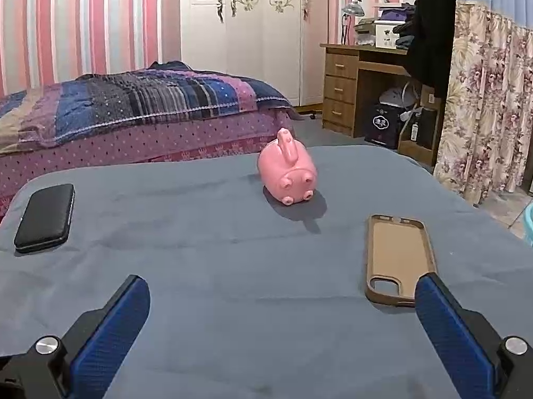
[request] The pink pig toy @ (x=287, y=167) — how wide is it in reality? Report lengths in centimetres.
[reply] 7.5
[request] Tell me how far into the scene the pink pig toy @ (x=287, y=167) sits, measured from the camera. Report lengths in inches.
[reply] 16.6
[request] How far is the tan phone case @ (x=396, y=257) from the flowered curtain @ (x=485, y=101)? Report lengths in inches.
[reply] 46.8
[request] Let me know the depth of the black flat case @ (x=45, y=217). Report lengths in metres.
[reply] 0.360
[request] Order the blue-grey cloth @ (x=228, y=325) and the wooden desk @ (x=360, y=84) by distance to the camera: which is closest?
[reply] blue-grey cloth
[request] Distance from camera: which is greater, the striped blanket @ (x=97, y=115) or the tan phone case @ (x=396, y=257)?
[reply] striped blanket
